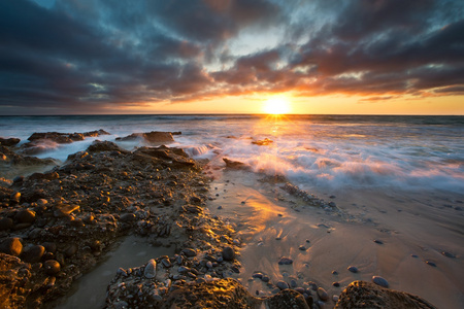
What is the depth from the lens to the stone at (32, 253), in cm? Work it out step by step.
Edge pixels: (23, 254), (44, 253)
Real size across the view: about 24.3 cm
Apparent size = sqrt((44 - 23)^2 + (254 - 253)^2) = 21 px
Focal length: about 200 px
Depth = focal length * real size / apparent size = 200 * 24.3 / 21 = 231.4 cm
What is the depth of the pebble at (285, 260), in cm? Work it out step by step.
Edge pixels: (278, 261), (293, 261)
Real size across the view: about 20.6 cm
Apparent size = 293 - 278 = 15 px
Depth = focal length * real size / apparent size = 200 * 20.6 / 15 = 274.7 cm
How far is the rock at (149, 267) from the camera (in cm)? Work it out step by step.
Edge pixels: (151, 259), (150, 278)
Real size across the view: about 22.3 cm
Apparent size = sqrt((151 - 150)^2 + (278 - 259)^2) = 19 px
Depth = focal length * real size / apparent size = 200 * 22.3 / 19 = 234.7 cm
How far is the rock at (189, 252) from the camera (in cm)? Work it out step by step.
Edge pixels: (182, 252), (196, 252)
Real size across the view: about 19.6 cm
Apparent size = 196 - 182 = 14 px
Depth = focal length * real size / apparent size = 200 * 19.6 / 14 = 280.0 cm
